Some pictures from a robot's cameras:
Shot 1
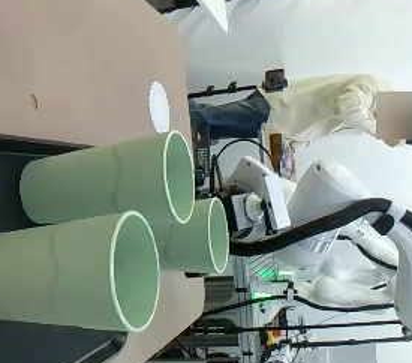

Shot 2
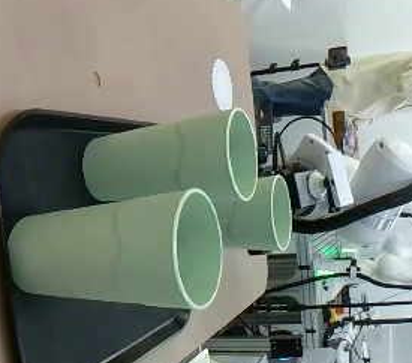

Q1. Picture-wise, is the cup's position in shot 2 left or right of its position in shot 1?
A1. Right.

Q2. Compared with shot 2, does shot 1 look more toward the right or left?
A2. Right.

